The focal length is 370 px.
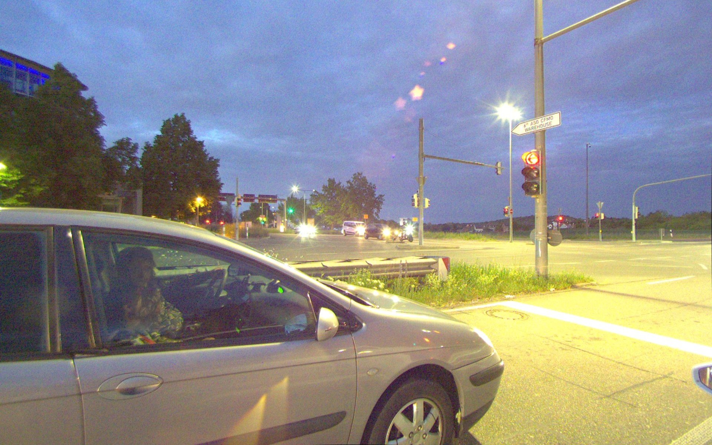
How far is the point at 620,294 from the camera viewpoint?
321 inches

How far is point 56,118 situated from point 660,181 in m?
50.7

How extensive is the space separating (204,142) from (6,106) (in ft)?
69.0

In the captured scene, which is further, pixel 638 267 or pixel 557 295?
pixel 638 267

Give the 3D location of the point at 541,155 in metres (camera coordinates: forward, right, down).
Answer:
(9.62, 4.82, -1.75)

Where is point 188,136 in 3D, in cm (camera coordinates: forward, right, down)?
(4278, -1993, -998)

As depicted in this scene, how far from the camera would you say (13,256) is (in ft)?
4.54

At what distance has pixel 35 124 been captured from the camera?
25.1 m

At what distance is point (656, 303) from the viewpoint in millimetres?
7290

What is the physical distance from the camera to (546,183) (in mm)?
9693

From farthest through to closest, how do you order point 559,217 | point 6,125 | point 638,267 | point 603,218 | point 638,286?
point 559,217
point 603,218
point 6,125
point 638,267
point 638,286

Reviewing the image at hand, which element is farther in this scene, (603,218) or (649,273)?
(603,218)

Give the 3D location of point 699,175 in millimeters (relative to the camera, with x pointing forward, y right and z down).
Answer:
(33106, 30858, -4346)

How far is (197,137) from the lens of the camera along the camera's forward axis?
40672 mm

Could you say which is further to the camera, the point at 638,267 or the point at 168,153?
the point at 168,153

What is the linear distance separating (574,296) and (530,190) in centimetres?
290

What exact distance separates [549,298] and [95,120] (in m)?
32.8

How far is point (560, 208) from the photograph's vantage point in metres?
48.0

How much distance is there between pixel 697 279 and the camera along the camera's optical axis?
35.3ft

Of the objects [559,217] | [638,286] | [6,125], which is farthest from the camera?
[559,217]

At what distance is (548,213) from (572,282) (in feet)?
5.89

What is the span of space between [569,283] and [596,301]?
6.55ft

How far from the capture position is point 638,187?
36542mm
